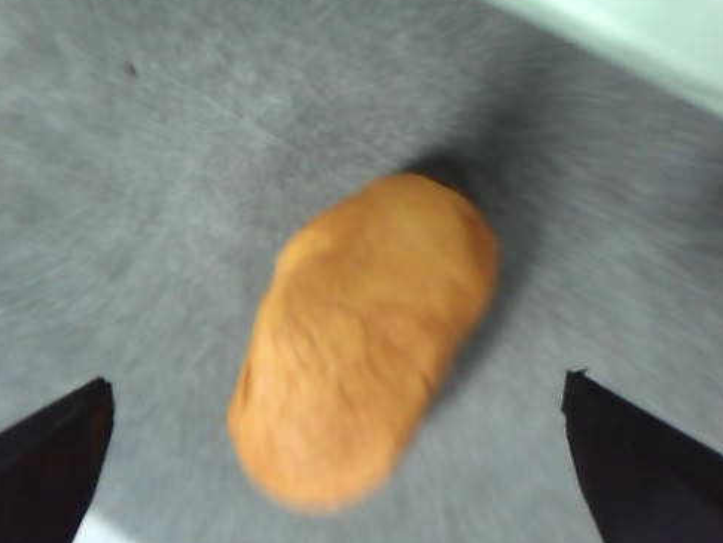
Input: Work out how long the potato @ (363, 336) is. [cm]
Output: Roughly 8.8 cm at its longest.
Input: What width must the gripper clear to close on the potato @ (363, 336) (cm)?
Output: 4.8 cm
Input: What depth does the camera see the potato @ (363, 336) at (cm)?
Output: Roughly 15.5 cm from the viewpoint.
